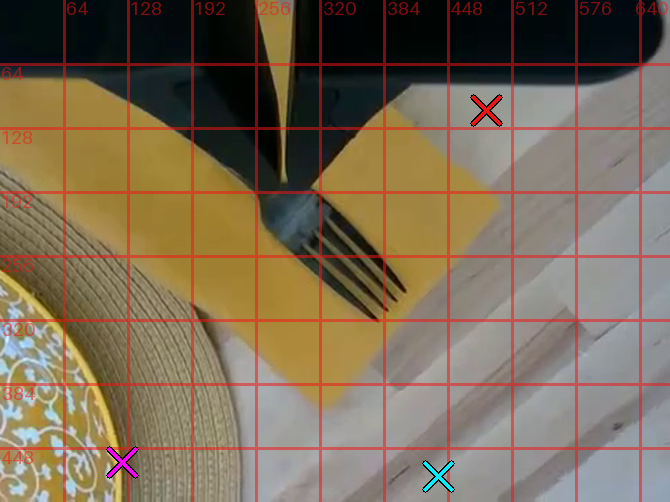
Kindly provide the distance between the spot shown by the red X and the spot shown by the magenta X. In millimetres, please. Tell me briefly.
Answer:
roughly 216 mm
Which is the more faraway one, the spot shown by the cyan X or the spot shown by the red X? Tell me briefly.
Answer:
The spot shown by the cyan X is further away.
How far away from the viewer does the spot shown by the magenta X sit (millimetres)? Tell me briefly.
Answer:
That's 199 mm.
